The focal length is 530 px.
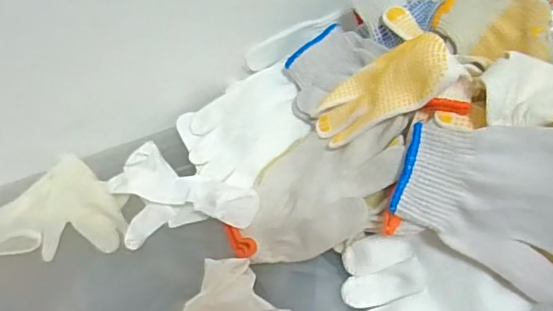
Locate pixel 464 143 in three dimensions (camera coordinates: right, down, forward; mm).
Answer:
(150, -9, 408)

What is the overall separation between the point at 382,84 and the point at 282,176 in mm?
139

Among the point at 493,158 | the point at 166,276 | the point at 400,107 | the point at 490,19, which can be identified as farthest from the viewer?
the point at 166,276

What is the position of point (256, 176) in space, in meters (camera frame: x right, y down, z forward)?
(-0.019, 0.021, 0.568)

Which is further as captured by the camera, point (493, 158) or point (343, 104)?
point (343, 104)

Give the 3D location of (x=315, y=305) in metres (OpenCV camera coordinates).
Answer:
(0.037, 0.137, 0.491)

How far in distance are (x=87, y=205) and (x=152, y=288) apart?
0.12 meters

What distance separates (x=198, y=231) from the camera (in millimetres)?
566

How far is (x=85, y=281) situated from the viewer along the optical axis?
1.907ft

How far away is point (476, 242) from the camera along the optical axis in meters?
0.41

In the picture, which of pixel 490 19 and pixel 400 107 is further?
pixel 490 19

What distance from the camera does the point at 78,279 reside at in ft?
1.92

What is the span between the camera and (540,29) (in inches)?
19.19

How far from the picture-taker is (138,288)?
1.869 ft

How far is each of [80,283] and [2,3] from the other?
19.62 inches

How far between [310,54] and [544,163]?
0.29m

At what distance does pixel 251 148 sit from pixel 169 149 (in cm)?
11.1

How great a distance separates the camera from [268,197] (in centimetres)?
54.2

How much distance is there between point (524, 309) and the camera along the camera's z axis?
0.42m

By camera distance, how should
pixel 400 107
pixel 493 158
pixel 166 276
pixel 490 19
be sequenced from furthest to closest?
pixel 166 276
pixel 490 19
pixel 400 107
pixel 493 158

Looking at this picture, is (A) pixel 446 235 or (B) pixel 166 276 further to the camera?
(B) pixel 166 276

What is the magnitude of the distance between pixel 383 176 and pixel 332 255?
10.0 cm

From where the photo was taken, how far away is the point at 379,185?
1.503 ft
